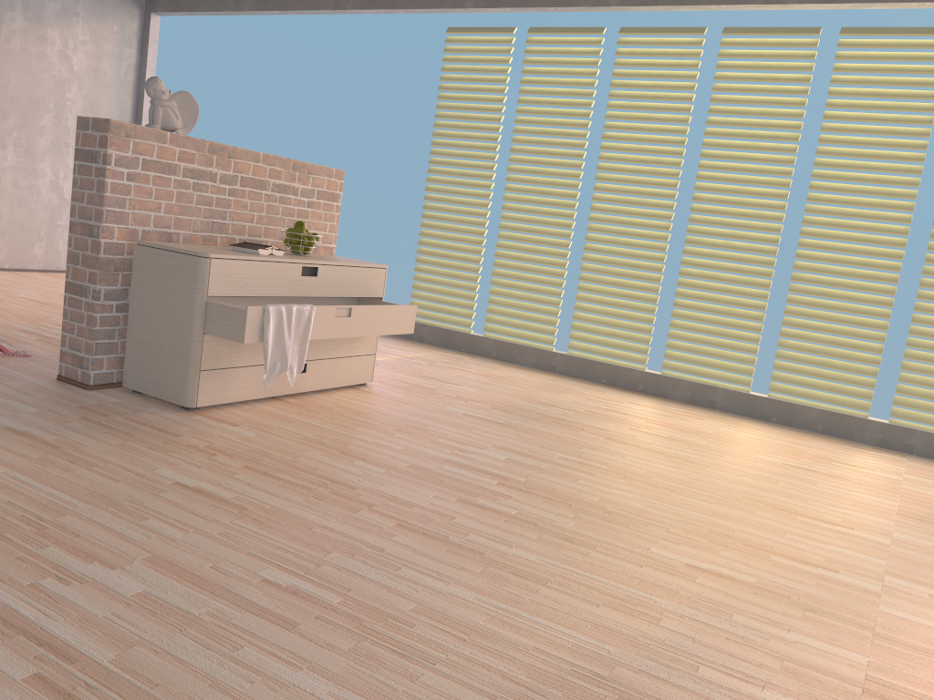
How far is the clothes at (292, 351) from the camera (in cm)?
317.6
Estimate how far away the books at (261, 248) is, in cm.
346.7
